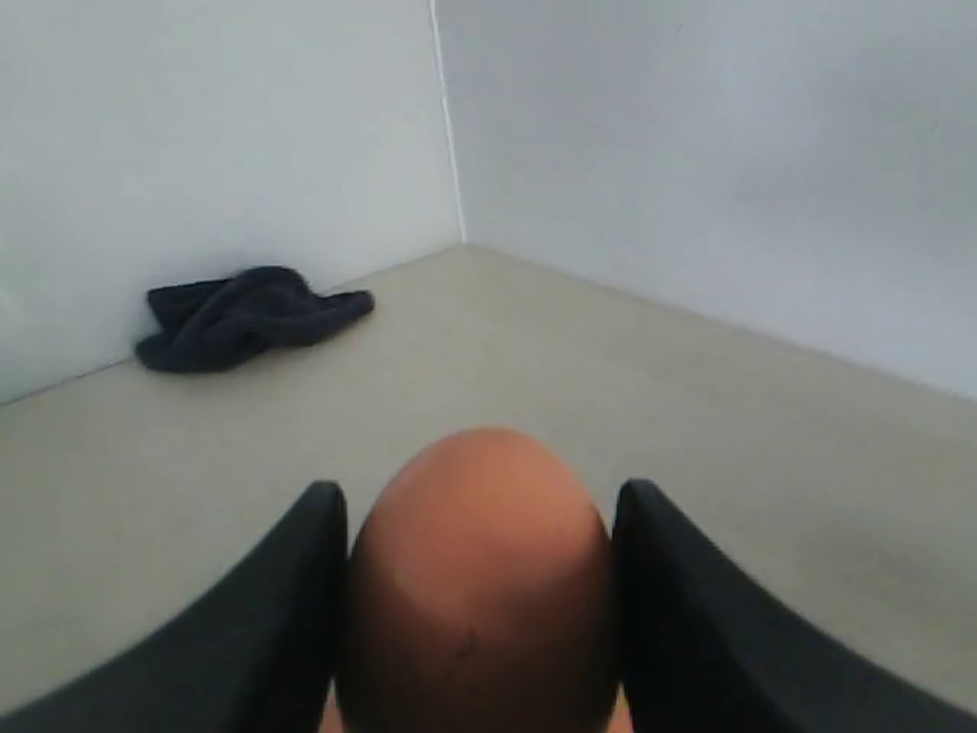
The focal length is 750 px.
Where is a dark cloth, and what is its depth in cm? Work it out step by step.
Location: (246, 316)
Opposite edges: (138, 340), (369, 292)
Apparent size = sqrt((369 - 138)^2 + (340 - 292)^2) = 236 px
Actual size ≈ 21.0 cm
Depth = focal length * actual size / apparent size = 750 * 21.0 / 236 = 66.7 cm
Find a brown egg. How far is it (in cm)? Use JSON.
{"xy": [477, 587], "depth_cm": 9.2}
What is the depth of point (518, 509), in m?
0.100
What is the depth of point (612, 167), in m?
0.646
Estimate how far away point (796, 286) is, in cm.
54.6
